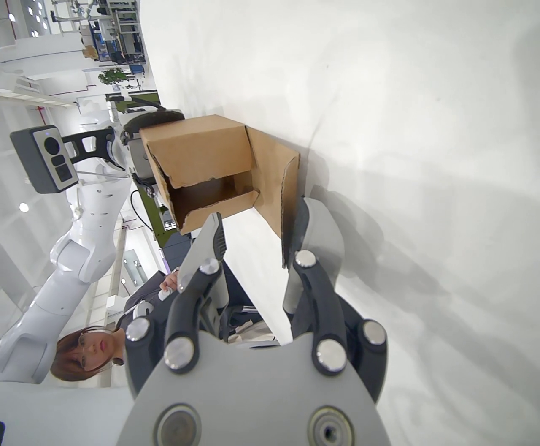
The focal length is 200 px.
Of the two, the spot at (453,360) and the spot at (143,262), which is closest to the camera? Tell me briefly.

The closer one is the spot at (453,360).

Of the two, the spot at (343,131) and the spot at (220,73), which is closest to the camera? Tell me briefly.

The closer one is the spot at (343,131).

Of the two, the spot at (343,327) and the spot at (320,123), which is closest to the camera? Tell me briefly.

The closer one is the spot at (343,327).

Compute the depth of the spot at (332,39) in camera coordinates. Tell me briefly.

Looks like 8 cm.

